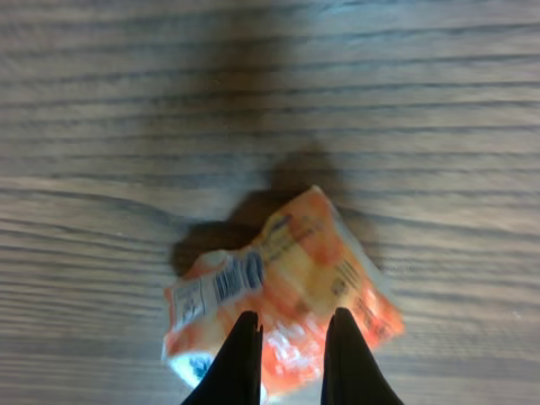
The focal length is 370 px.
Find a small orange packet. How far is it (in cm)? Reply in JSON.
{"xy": [302, 273], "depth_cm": 10.6}
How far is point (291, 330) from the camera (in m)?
0.104
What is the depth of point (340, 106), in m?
0.116
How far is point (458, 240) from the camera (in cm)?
13.6
